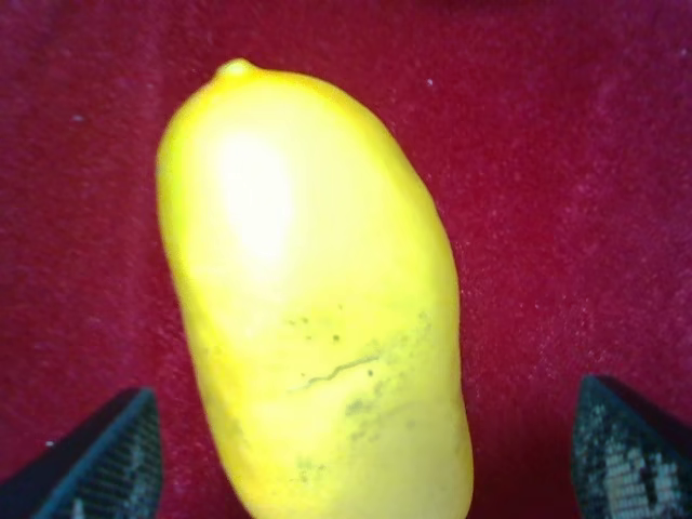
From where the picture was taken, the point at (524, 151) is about 17.7 centimeters away.
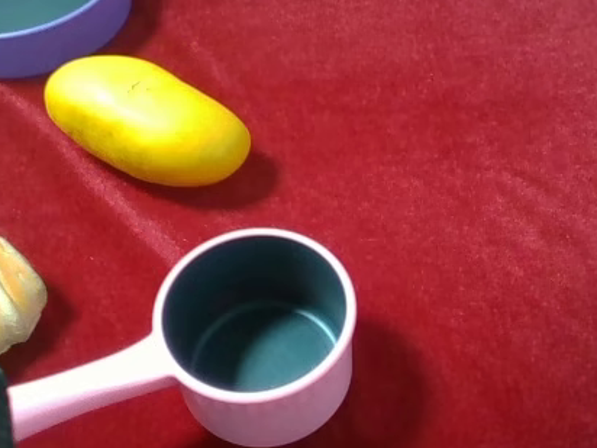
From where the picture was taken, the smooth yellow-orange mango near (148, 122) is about 46.0 centimeters away.
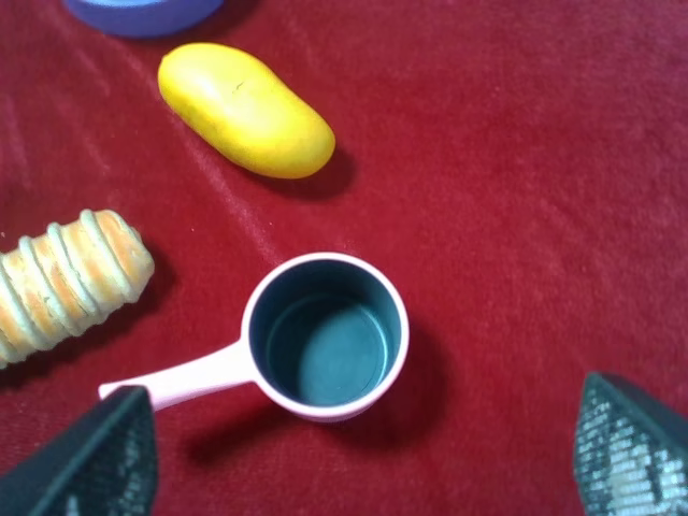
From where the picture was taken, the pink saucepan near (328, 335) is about 39.4 centimeters away.
